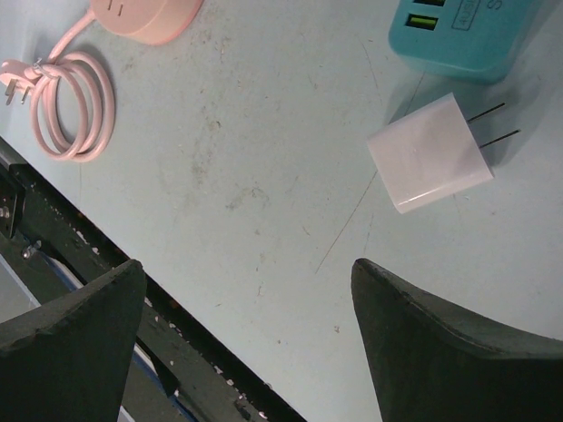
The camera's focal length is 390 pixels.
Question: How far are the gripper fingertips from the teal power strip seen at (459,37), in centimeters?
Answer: 12.6

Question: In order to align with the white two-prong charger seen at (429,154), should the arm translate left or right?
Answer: right

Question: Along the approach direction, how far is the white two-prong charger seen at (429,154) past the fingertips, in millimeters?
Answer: 50

